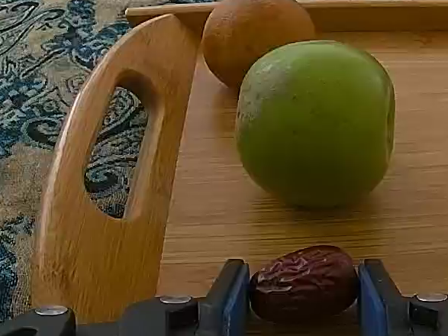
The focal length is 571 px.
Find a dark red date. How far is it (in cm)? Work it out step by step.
Position in the image: (304, 285)
Edges: (294, 250), (312, 322)
Size in pixels = √((312 - 294)² + (322 - 250)²) = 74 px
True size ≈ 2.0 cm
Depth = focal length · true size / size in pixels = 571 · 2.0 / 74 = 15.4 cm
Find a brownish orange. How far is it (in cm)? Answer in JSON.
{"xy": [255, 34], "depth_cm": 24.1}
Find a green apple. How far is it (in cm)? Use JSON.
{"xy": [316, 122], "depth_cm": 17.5}
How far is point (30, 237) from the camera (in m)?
0.195
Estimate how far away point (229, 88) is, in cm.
26.9
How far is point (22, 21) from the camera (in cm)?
35.5
